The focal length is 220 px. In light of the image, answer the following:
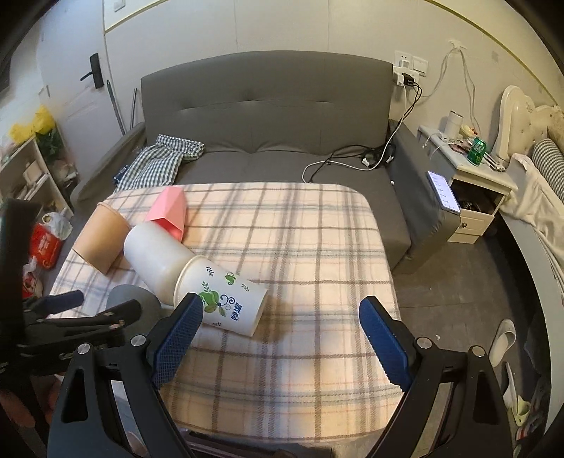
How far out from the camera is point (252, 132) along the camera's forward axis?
844mm

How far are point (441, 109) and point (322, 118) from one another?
65.5 centimetres

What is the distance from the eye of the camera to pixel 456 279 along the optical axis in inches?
30.47

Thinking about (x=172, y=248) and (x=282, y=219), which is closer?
(x=172, y=248)

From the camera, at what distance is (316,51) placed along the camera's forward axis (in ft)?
1.96

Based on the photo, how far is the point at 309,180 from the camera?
73.4 cm

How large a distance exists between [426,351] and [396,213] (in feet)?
2.20

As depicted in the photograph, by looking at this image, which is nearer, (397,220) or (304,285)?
(304,285)

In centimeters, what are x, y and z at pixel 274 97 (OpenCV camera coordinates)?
(-2.9, -55.4, 73.5)

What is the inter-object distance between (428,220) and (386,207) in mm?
165

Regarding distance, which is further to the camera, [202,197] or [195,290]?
[202,197]

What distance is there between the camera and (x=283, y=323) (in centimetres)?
22.7

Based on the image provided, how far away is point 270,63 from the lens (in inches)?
25.25

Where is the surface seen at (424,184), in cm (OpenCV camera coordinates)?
(42.6, -15.6, 53.7)

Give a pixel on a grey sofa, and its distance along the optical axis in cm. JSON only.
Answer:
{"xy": [267, 105], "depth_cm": 76.2}

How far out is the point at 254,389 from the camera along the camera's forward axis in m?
0.18

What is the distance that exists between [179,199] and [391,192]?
68.9 centimetres

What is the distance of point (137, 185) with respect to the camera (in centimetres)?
70.0
